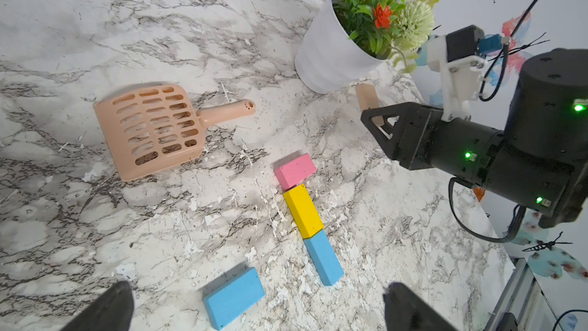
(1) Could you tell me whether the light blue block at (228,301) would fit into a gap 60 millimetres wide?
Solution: yes
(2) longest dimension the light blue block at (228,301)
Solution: 58 millimetres
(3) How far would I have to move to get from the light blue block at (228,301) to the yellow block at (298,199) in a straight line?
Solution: 139 millimetres
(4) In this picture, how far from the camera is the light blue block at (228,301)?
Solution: 251 millimetres
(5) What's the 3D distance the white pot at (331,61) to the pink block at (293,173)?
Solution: 170 millimetres
